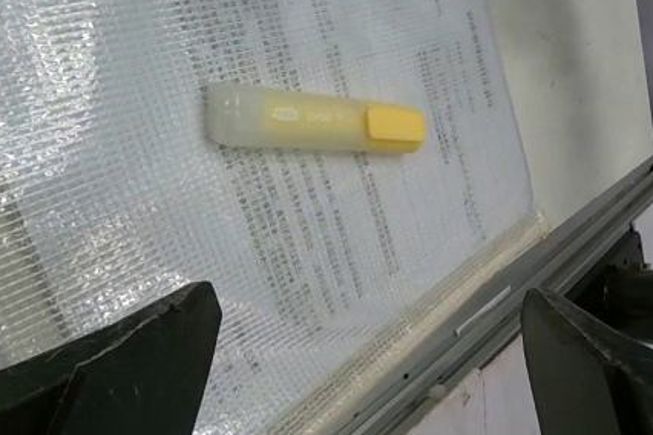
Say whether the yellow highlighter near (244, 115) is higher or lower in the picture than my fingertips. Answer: higher
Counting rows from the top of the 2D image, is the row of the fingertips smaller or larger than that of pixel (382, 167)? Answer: larger
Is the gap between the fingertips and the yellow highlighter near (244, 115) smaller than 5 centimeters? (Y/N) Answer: N
